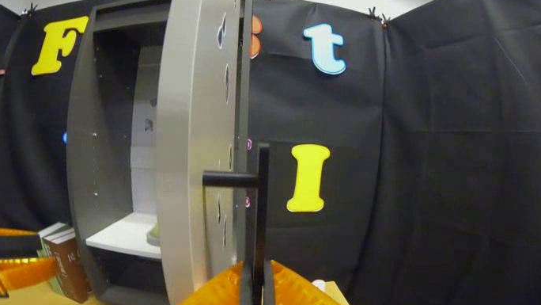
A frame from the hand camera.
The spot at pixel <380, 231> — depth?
roughly 952 mm
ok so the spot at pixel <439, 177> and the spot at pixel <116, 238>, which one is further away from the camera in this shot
the spot at pixel <439, 177>
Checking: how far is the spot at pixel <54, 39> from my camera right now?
roughly 643 mm
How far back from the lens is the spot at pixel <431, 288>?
roughly 650 mm
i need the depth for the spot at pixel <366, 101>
roughly 978 mm
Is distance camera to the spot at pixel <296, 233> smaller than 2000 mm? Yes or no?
yes
